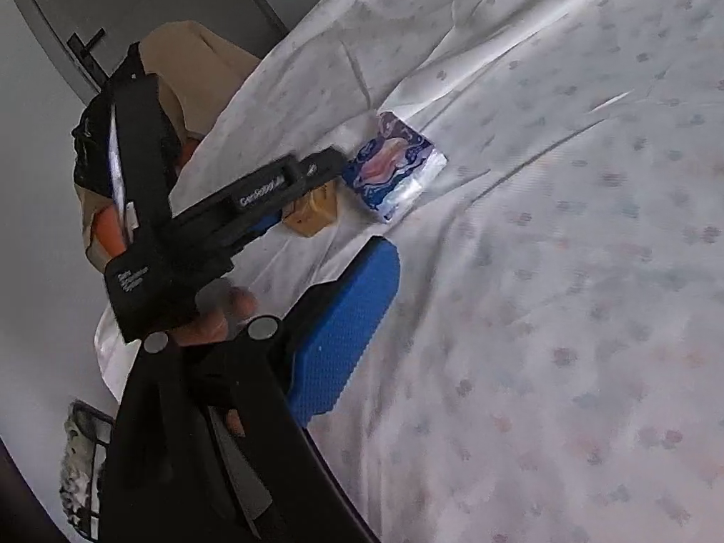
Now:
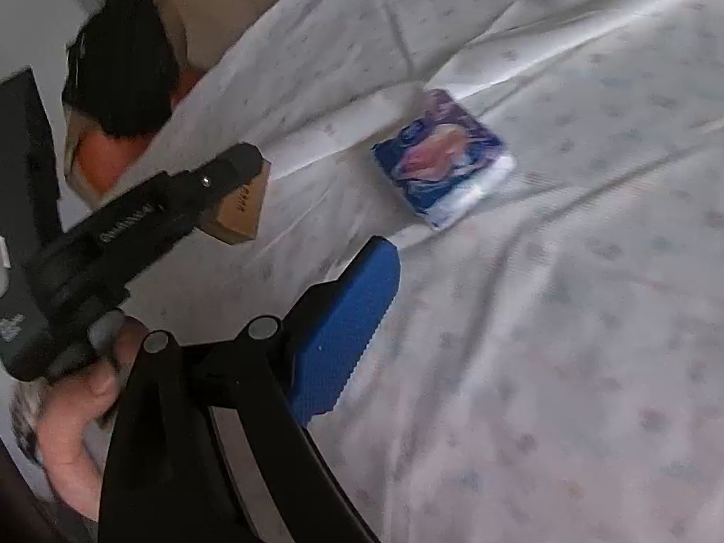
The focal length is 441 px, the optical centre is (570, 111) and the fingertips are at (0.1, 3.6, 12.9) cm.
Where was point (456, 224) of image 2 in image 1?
[405, 216]
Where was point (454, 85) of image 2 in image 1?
[400, 107]
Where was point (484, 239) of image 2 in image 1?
[426, 224]
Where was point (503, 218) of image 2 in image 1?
[441, 206]
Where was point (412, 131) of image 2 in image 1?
[367, 149]
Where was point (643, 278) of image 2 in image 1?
[550, 236]
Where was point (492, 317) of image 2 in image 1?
[434, 286]
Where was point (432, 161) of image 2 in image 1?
[381, 169]
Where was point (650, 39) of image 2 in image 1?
[558, 40]
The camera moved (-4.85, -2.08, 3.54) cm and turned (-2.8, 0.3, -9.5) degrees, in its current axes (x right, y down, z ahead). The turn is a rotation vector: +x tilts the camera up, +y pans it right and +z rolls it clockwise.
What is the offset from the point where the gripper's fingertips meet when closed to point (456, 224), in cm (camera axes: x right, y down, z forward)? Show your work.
Same point in image 1: (405, 216)
Lens distortion: too large to triangulate
Depth by eye ≈ 20.0 cm
Right of the camera ≈ -5.4 cm
Down from the camera ≈ 5.4 cm
Offset = (right, down, depth) − fingertips = (-5.4, 5.4, 20.0) − (0.1, 3.6, 12.9) = (-5.5, 1.8, 7.1) cm
Between the fingers? no
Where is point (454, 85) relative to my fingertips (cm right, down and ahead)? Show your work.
Same point in image 1: (400, 107)
Lens distortion: too large to triangulate
Depth by eye ≈ 25.5 cm
Right of the camera ≈ -6.9 cm
Down from the camera ≈ -1.5 cm
Offset = (right, down, depth) − fingertips = (-6.9, -1.5, 25.5) − (0.1, 3.6, 12.9) = (-7.0, -5.1, 12.6) cm
Between the fingers? no
